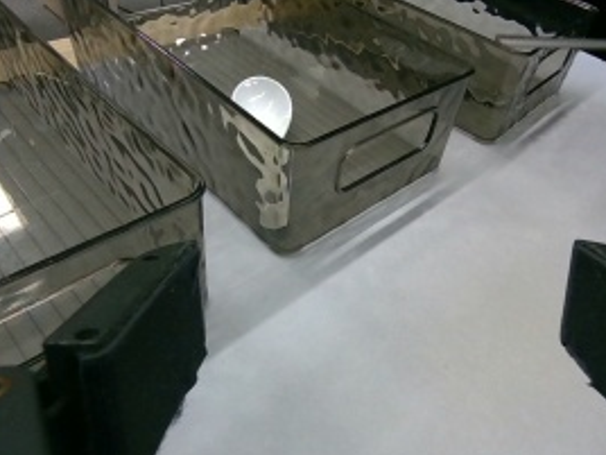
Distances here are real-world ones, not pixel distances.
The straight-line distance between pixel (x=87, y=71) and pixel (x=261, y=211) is 21.3 centimeters.
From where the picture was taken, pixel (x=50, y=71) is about 28.2 centimeters away.
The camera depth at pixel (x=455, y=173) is 34.7 centimeters.
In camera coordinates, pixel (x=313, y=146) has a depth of 22.8 centimeters.
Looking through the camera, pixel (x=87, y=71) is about 38.7 centimeters away.
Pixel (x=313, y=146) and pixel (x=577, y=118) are 31.2 centimeters apart.
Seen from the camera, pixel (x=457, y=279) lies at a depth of 27.5 centimeters.
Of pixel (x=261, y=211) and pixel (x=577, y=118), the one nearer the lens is pixel (x=261, y=211).
